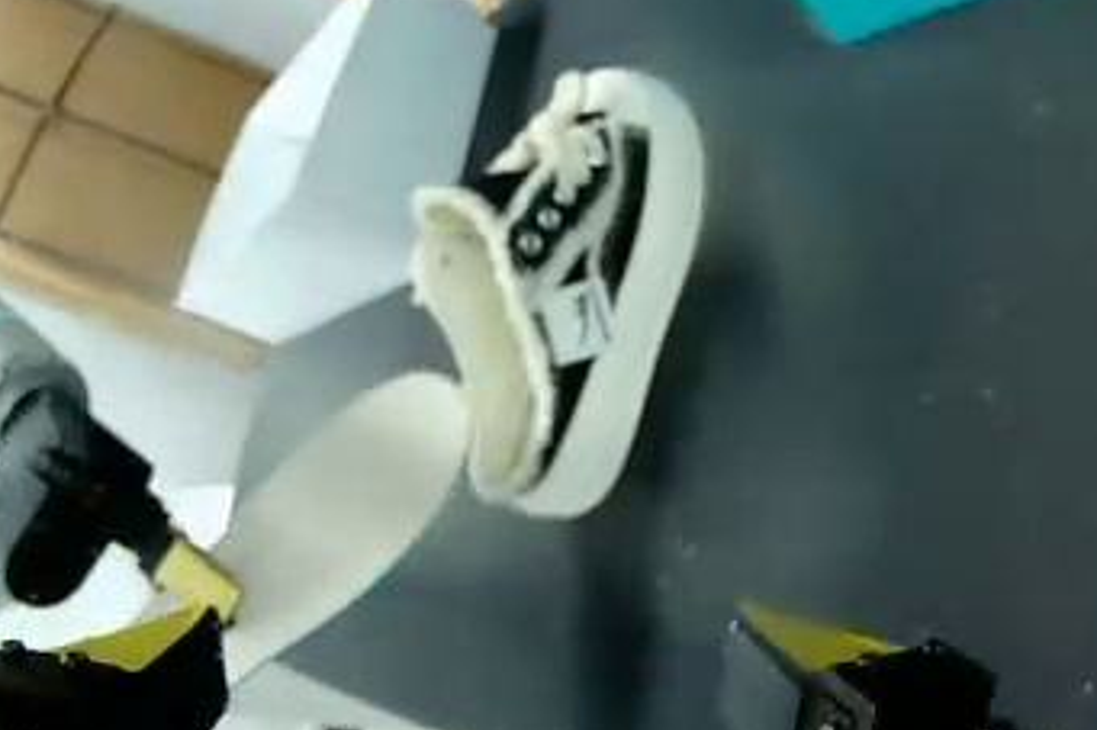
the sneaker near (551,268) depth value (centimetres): 31.2
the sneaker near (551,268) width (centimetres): 13.7
